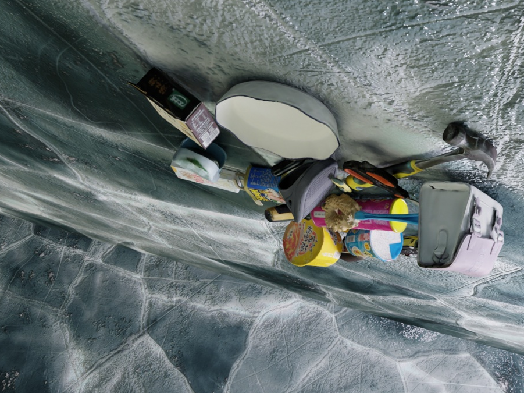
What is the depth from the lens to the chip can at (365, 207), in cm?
115.8
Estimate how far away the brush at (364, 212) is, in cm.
106.8
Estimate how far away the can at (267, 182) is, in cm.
116.2
